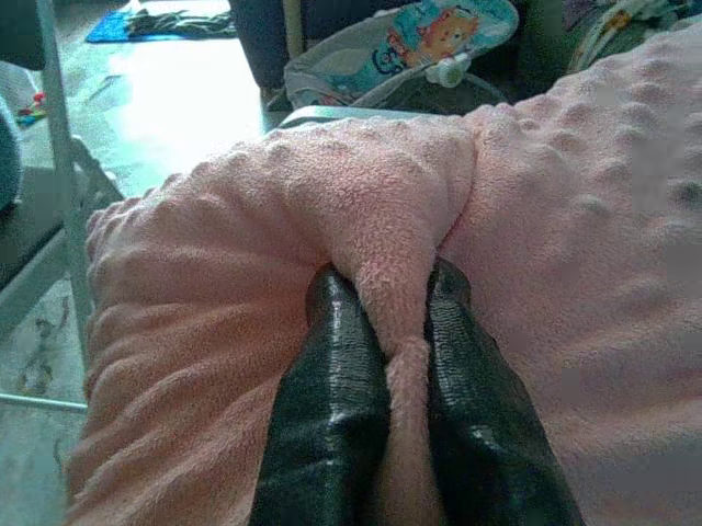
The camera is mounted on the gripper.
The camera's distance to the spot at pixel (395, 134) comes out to 4.8 in.
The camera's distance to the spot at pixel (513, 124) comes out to 5.5 in.
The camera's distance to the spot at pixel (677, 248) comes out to 4.1 in.
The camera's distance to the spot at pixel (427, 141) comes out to 4.6 in.
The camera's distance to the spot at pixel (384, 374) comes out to 2.5 in.
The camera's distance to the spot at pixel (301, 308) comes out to 4.3 in.
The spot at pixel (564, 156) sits 5.1 in from the camera.
